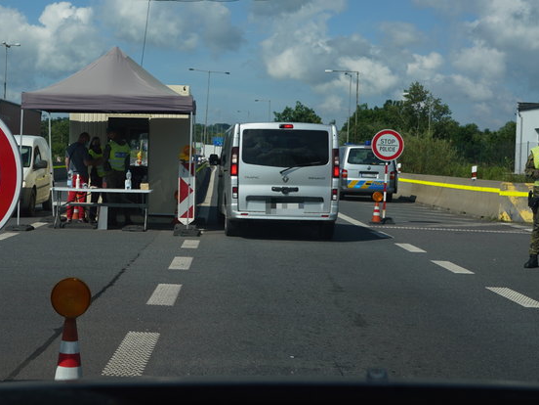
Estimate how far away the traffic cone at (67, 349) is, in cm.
446.1
